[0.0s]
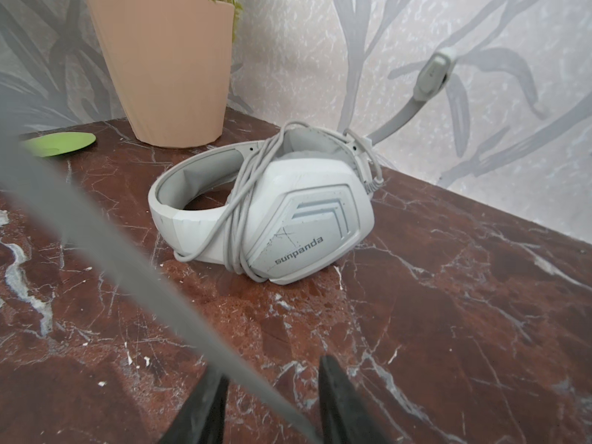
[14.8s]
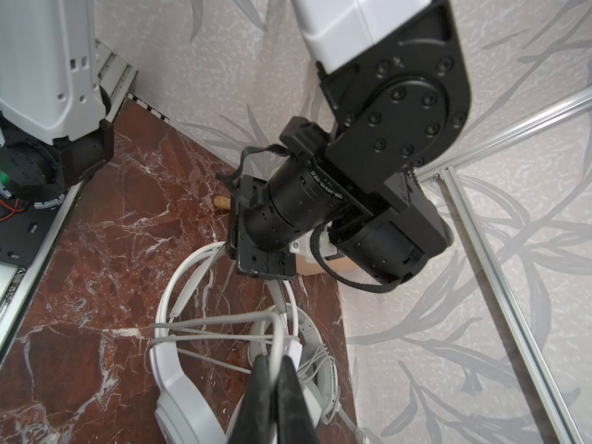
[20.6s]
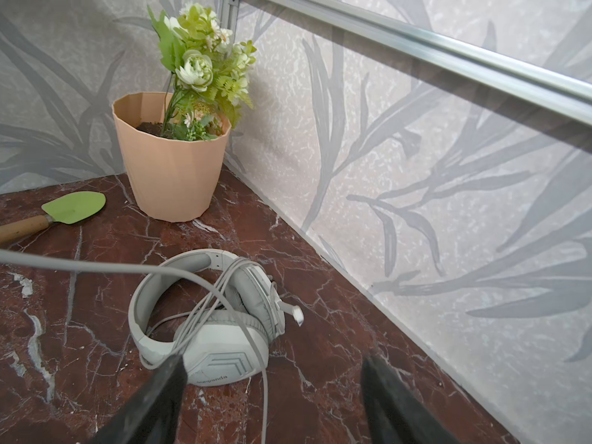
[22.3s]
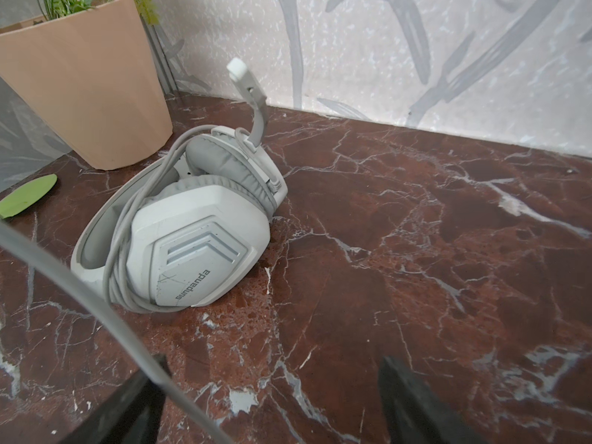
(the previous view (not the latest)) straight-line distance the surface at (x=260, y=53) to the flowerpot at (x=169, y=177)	36.8 cm
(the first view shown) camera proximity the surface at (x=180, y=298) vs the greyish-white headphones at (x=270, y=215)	the greyish-white headphones at (x=270, y=215)
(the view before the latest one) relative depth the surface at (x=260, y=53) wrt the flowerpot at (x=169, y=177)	17.4 cm
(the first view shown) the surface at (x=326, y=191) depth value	17.3 cm
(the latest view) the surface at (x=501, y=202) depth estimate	27.0 cm
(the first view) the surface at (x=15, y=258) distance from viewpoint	18.8 cm
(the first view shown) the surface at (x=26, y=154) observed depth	3.8 cm
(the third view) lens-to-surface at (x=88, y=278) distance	35.3 cm
